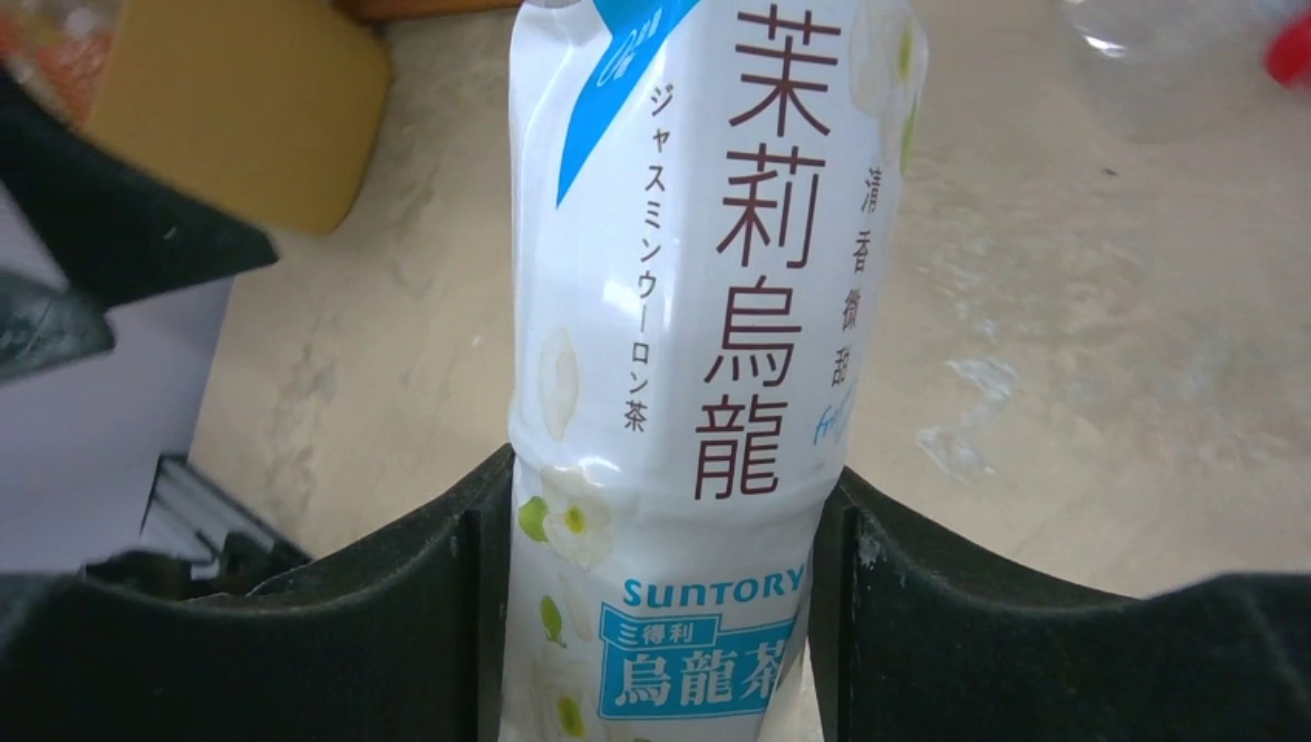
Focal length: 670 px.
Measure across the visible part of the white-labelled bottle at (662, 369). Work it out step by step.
True size ≈ 4.7 cm
Edge pixels: (515, 368), (858, 372)
Apparent size = √((858 - 515)² + (372 - 368)²) = 343 px
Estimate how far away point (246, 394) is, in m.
0.680
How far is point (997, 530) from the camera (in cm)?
30.1
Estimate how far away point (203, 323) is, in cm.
74.8
